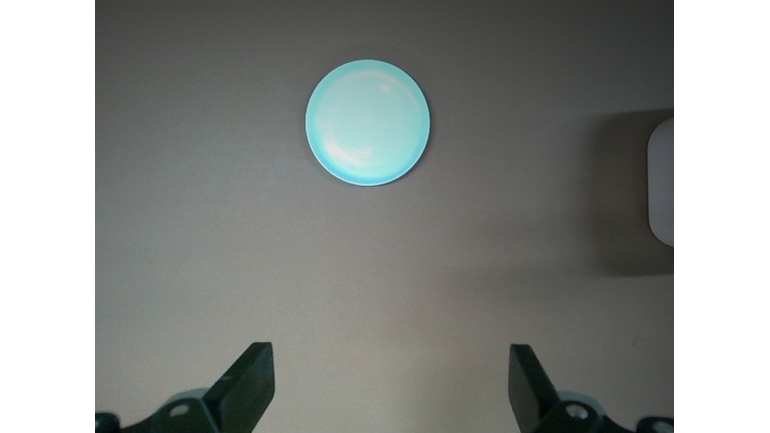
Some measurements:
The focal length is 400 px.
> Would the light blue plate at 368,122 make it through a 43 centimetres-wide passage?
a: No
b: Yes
b
